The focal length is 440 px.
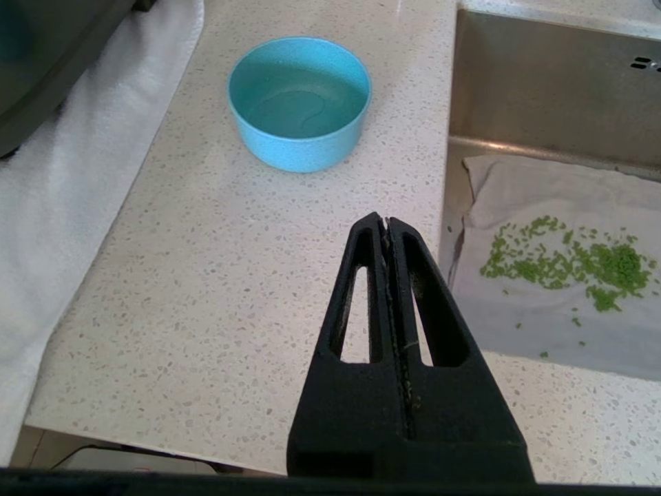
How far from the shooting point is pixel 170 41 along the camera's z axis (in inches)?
17.21

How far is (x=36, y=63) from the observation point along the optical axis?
312mm

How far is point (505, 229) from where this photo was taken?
0.596 meters

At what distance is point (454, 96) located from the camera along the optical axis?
2.015ft

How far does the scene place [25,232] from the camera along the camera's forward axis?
1.106 ft

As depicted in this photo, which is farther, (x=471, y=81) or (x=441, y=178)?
(x=471, y=81)

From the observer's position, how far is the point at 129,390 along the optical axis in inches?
11.69

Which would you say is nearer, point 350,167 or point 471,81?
point 350,167

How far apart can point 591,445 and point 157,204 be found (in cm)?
35.2

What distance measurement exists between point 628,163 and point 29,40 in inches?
29.12

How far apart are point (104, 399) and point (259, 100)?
26.2cm

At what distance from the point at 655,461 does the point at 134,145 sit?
44.4 centimetres

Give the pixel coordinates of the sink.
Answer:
(589, 97)

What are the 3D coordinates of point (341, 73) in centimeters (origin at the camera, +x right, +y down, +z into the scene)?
(0.9, -14.9, 38.2)

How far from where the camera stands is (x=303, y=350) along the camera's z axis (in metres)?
0.310

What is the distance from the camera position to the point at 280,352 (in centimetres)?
30.9

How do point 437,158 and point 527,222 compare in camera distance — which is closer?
point 437,158

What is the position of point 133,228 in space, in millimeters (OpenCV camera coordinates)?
(-152, -15, 349)
